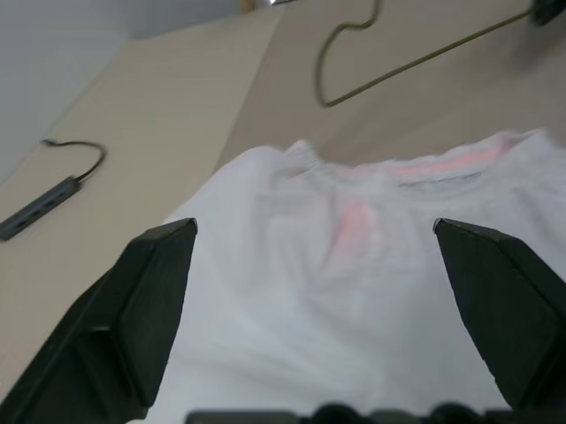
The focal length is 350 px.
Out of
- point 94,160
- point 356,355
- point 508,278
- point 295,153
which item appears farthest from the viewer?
point 94,160

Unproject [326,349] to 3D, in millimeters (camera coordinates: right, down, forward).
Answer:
(31, 91, 232)

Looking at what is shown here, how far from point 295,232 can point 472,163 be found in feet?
0.521

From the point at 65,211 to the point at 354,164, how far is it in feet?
1.208

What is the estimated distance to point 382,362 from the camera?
8.51 inches

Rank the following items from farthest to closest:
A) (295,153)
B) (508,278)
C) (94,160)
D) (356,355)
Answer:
(94,160), (295,153), (356,355), (508,278)

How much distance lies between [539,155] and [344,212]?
0.147m

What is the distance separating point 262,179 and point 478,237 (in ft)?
0.813

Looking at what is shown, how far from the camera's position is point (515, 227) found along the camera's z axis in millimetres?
246

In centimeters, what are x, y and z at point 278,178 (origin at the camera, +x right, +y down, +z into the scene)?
(-0.3, -3.1, 31.9)

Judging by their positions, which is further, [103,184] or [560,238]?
[103,184]

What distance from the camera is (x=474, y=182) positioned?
0.278 m

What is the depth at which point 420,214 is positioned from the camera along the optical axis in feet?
0.908

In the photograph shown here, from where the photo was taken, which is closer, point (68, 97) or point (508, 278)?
point (508, 278)

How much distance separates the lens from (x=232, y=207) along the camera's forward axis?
313 millimetres

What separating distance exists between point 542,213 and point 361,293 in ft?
0.467

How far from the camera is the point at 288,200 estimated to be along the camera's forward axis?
0.308m

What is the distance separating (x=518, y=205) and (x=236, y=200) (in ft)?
0.736

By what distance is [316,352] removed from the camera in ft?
0.766

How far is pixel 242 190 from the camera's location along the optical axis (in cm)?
31.9

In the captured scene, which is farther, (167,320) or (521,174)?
(521,174)

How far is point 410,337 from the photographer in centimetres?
22.1

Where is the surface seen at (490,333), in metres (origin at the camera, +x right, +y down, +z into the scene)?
(0.048, 0.027, 0.078)
